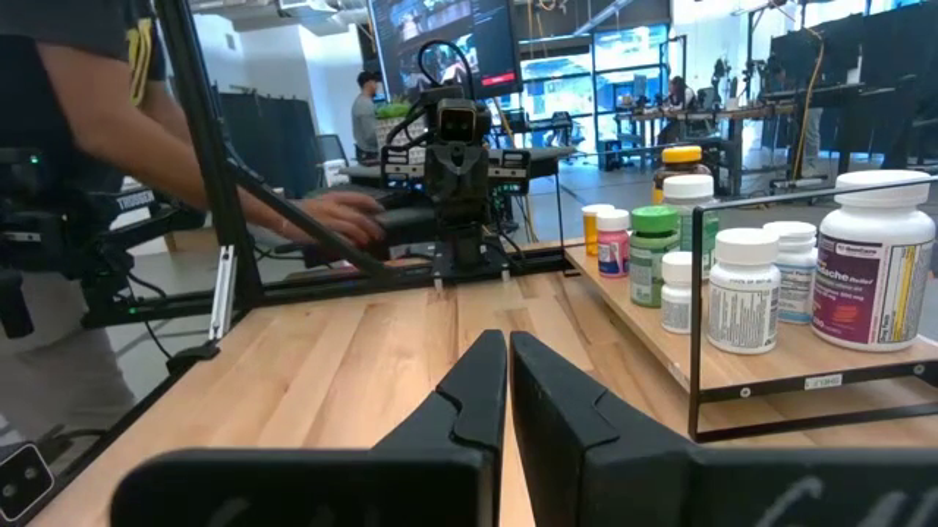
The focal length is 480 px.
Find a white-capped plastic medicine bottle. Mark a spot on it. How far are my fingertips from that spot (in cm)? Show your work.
Where the fingertips would meet: at (511, 347), depth ≈ 10.9 cm
White-capped plastic medicine bottle: at (743, 273), depth ≈ 36.5 cm
Forward = object depth − fingertip depth = 36.5 − 10.9 = 25.6 cm
Right of the fingertips ≈ 20.5 cm
Down from the fingertips ≈ -1.4 cm
Total distance = √(forward² + right² + down²) = √(25.6² + 20.5² + (-1.4)²) = 32.8 cm
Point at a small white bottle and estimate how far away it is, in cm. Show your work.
Location: (676, 261)
Edge pixels: (676, 252), (676, 333)
Apparent size = 333 − 252 = 81 px
True size ≈ 7.3 cm
Depth = focal length × true size ÷ apparent size = 480 × 7.3 ÷ 81 = 43.3 cm
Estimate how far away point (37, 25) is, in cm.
62.7
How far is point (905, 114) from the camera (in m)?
3.29
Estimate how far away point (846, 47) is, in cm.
347.7
